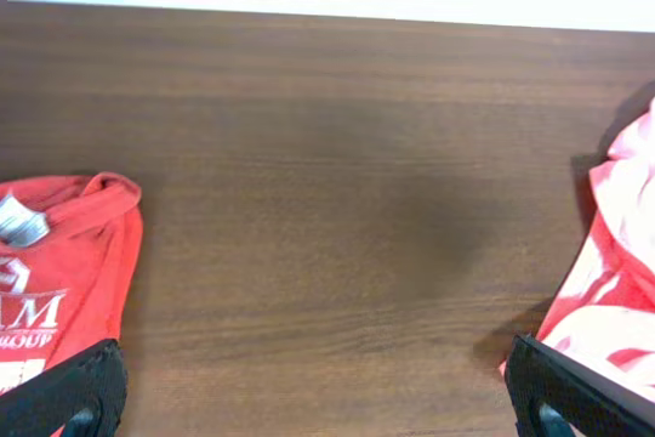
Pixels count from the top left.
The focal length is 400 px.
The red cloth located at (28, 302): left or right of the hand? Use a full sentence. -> The red cloth located at (28, 302) lies to the gripper's left.
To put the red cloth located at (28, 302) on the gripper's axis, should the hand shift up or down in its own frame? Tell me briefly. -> It's down.
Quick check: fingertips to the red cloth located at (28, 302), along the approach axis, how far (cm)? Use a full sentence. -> Counting only the direction the gripper points, the red cloth located at (28, 302) is ahead of the jaw tips by 15.2 cm.
